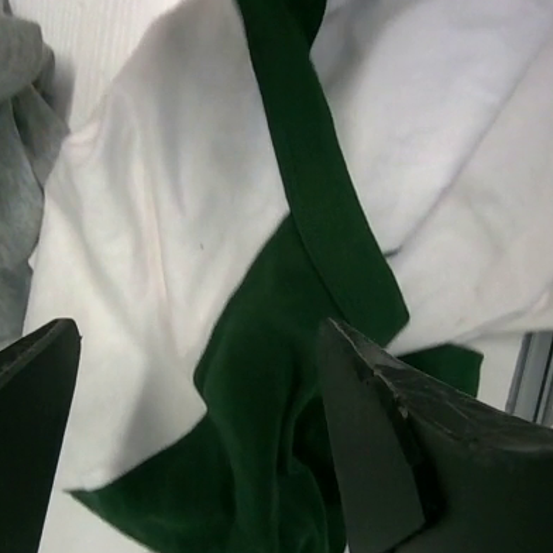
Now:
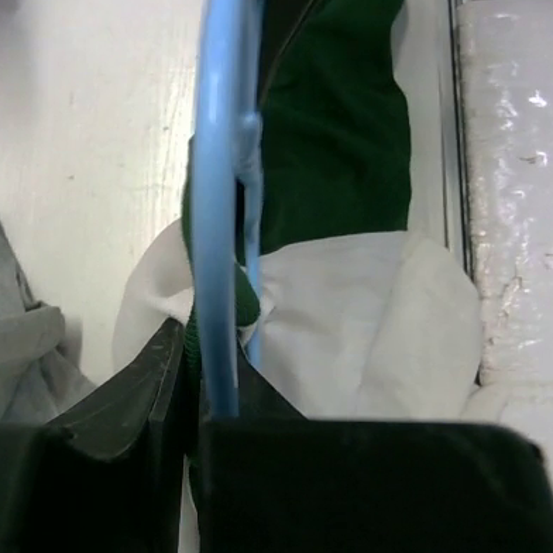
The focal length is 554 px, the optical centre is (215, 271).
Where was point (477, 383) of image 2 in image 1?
out of view
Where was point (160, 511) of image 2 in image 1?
on the gripper
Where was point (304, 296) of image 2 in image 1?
[395, 44]
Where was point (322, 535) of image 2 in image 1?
on the gripper
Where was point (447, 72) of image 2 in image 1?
out of view
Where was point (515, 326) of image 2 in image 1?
out of view
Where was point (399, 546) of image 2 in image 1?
on the gripper
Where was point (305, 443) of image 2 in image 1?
on the gripper
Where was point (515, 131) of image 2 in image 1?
out of view
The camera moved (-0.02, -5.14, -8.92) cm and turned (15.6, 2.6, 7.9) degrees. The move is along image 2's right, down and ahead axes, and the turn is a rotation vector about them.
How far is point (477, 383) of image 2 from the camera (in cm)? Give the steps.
In image 1: out of view, so can't triangulate
Estimated depth ≈ 35.6 cm
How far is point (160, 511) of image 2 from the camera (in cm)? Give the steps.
In image 1: it moves with the camera, so can't triangulate
Estimated depth ≈ 9.6 cm
